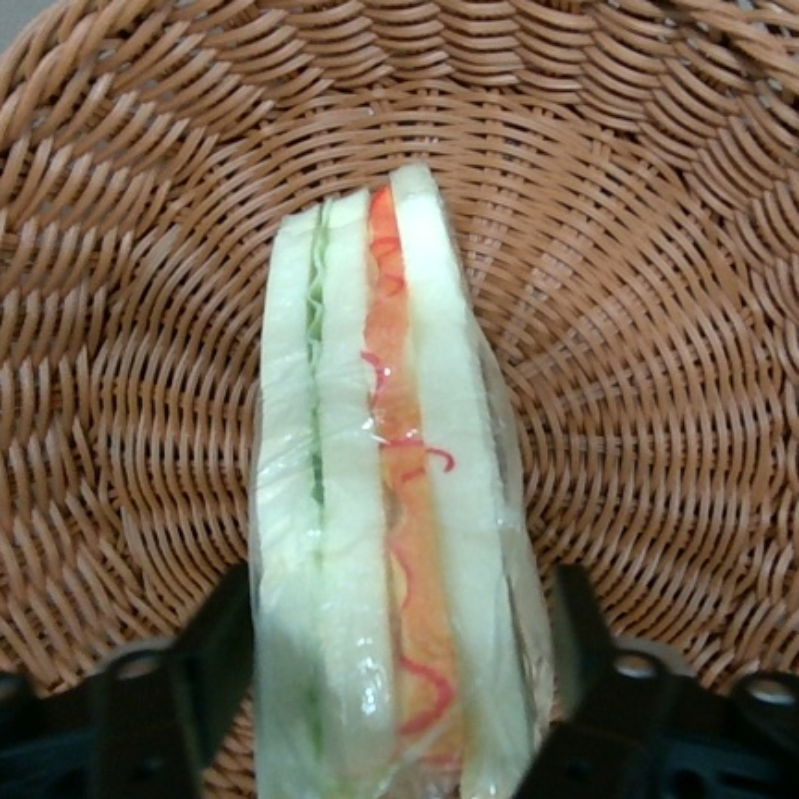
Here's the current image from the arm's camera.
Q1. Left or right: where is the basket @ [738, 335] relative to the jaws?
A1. Right

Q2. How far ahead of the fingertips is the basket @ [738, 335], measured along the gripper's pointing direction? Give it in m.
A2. 0.058m

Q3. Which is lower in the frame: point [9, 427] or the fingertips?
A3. The fingertips

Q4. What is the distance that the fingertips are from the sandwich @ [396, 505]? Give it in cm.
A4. 3.7cm

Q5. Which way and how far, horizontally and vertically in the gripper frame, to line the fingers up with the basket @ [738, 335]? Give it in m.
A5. 0.094m right, then 0.052m up

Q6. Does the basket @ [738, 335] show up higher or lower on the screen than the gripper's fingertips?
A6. Higher

